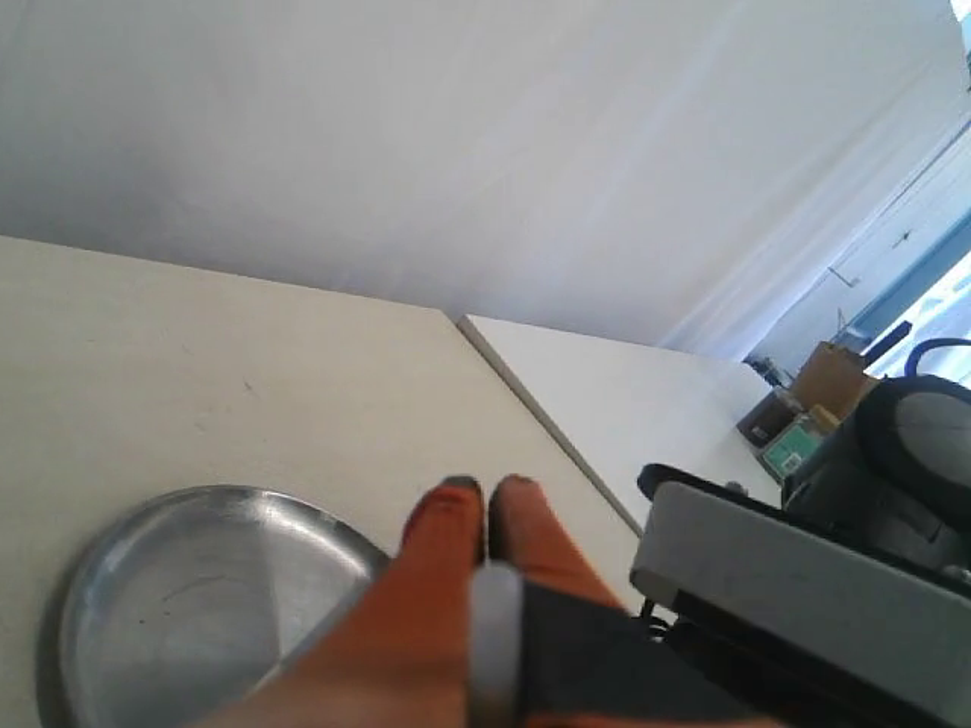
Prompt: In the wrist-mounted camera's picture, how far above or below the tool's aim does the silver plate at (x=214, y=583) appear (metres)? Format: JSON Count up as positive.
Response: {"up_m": -0.243}

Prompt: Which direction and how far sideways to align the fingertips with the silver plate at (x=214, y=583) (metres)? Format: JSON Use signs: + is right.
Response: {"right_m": -0.171}

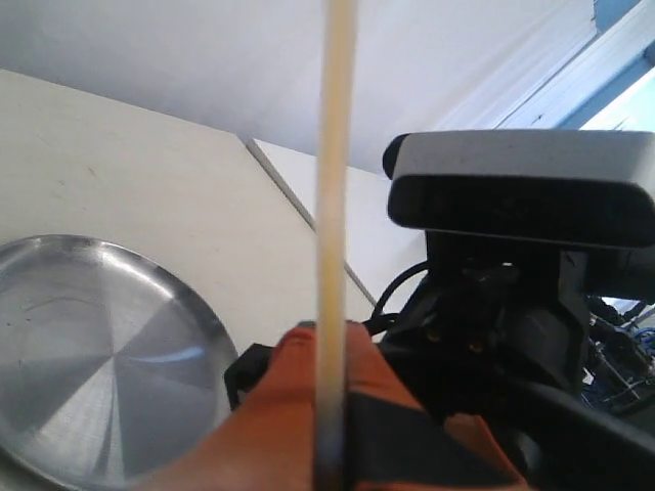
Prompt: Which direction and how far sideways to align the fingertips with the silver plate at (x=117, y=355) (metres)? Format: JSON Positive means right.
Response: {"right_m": -0.183}

